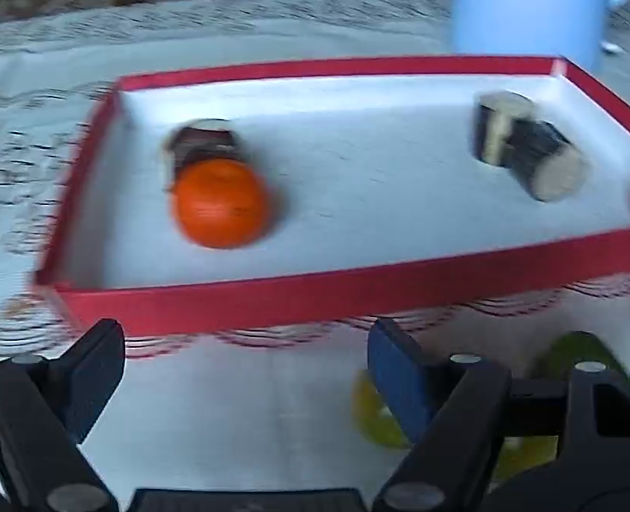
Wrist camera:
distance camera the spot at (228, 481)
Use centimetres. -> 17.2
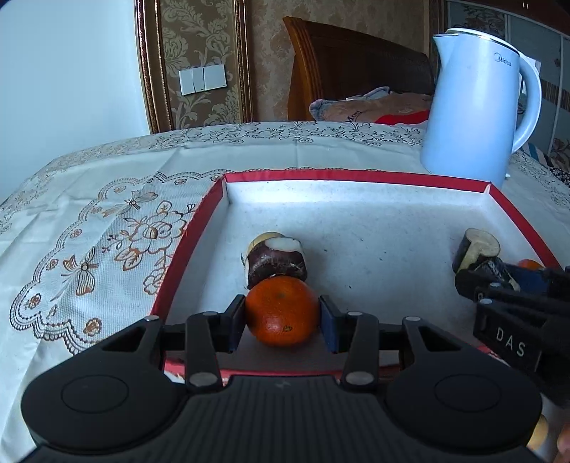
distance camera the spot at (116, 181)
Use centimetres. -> 35.5
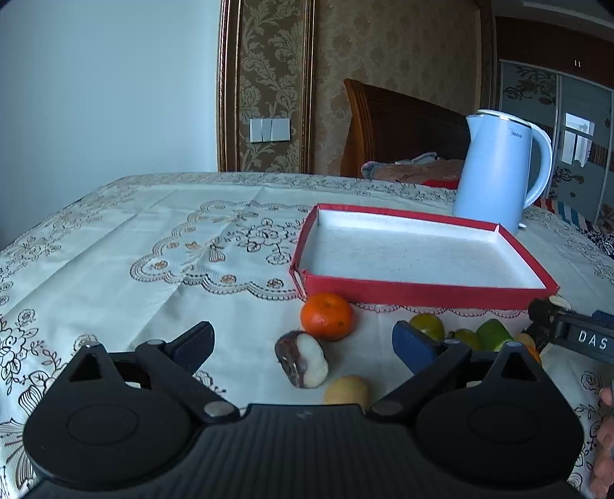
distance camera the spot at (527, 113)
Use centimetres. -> 240.0
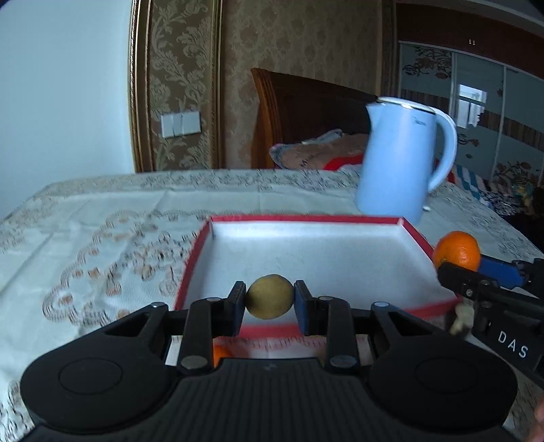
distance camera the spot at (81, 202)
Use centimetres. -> 48.4
